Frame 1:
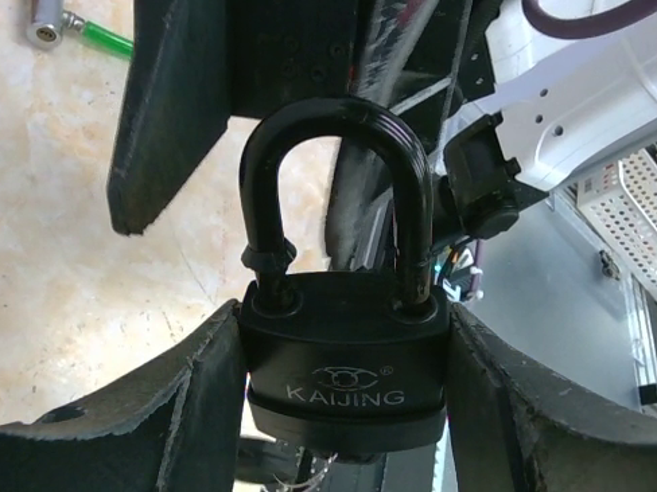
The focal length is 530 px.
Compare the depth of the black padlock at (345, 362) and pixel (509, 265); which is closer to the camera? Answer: black padlock at (345, 362)
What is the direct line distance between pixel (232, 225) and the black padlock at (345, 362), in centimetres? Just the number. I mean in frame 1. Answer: 30.2
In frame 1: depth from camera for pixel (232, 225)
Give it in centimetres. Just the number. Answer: 40.9
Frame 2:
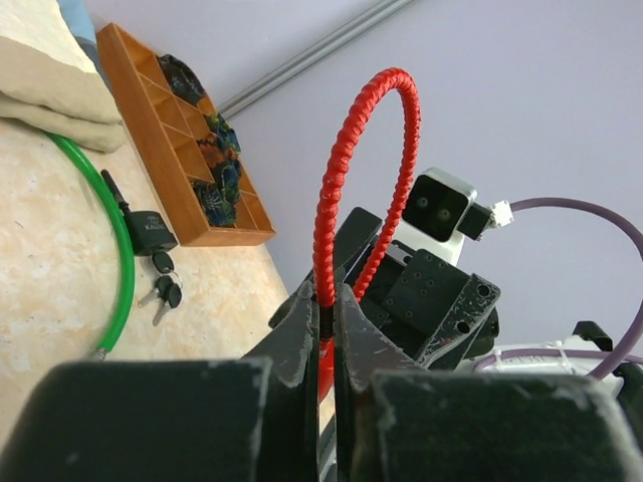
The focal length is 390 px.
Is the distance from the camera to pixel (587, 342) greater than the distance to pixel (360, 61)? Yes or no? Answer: no
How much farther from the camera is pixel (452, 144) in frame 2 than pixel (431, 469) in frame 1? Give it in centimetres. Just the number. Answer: 37.4
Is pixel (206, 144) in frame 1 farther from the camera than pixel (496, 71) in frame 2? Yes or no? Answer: no
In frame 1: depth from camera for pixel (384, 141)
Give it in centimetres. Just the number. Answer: 10.2
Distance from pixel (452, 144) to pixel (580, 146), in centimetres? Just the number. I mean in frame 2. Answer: 23.5
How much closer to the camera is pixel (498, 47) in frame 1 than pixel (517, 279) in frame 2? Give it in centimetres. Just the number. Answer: 49.6
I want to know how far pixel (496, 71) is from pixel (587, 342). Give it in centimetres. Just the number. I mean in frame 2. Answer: 59.5
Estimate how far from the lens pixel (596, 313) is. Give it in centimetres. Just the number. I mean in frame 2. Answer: 72.4
